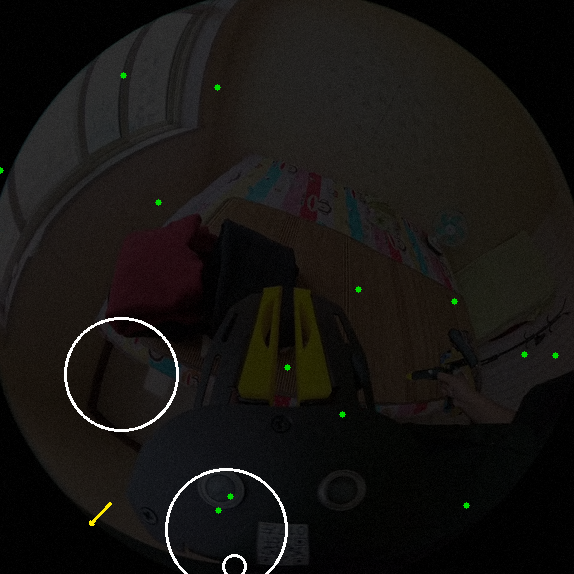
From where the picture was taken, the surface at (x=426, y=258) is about 1080 millimetres away.
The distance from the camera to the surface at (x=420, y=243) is 1189 millimetres.
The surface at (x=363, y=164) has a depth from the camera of 1071 millimetres.
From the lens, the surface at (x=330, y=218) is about 917 millimetres away.
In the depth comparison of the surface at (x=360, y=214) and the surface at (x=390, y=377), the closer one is the surface at (x=390, y=377).
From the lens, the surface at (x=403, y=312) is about 694 millimetres away.
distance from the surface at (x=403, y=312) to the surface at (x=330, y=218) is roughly 649 millimetres
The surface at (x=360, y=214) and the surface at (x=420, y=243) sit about 667 millimetres from each other.
